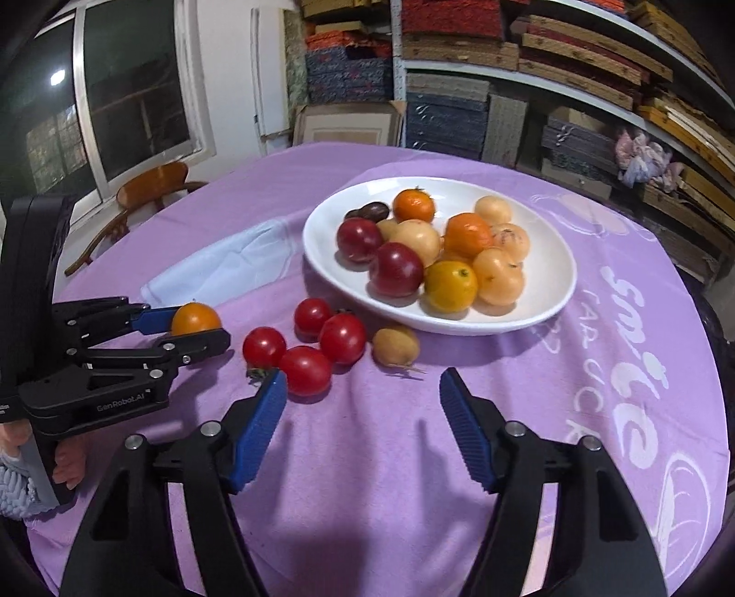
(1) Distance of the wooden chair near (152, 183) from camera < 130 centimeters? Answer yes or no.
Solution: Yes
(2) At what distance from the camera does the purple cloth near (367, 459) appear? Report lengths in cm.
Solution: About 13.8 centimeters
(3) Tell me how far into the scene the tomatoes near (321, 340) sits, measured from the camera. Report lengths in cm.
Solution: About 17.5 centimeters
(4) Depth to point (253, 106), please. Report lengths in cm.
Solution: About 116.6 centimeters
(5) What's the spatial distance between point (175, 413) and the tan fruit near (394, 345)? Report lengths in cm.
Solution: About 16.0 centimeters
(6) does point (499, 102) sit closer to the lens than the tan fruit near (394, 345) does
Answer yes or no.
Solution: No
